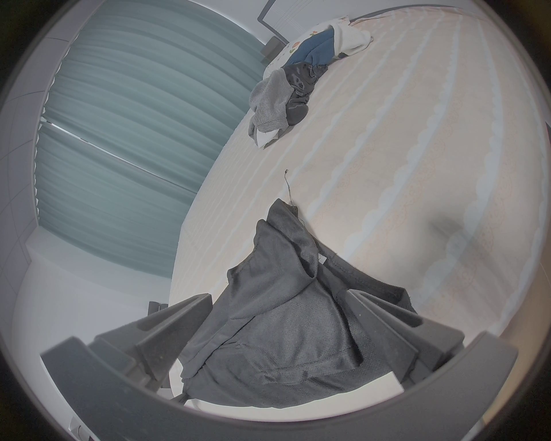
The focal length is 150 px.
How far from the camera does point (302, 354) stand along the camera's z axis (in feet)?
0.375

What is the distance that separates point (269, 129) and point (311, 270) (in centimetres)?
32.6

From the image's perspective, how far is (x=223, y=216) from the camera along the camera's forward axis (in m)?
0.446

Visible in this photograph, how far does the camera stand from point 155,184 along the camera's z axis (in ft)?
4.205

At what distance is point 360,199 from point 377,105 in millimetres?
160

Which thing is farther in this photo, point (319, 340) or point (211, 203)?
point (211, 203)

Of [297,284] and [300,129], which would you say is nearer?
[297,284]

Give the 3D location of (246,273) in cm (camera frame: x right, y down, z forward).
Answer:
(-4.5, 8.2, 22.4)

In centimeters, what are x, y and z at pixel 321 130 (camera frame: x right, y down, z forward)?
(8.4, -16.3, 23.6)

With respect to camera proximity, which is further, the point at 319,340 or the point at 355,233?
the point at 355,233

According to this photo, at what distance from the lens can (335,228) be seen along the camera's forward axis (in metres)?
0.160

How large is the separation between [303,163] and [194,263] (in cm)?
55.1

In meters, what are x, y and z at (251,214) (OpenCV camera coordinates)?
(-0.052, -0.015, 0.316)

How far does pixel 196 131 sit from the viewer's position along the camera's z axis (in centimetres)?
117.9

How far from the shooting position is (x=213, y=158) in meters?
1.391

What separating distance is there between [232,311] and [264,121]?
1.291 feet

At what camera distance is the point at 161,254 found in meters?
1.750

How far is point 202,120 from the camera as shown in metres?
1.145

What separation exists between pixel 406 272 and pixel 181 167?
5.652 feet

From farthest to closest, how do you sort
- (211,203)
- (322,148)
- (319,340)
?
1. (211,203)
2. (322,148)
3. (319,340)

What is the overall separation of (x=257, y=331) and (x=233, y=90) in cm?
168.5

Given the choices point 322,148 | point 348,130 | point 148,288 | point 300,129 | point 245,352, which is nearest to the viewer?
point 245,352

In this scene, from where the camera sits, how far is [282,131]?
1.128 feet
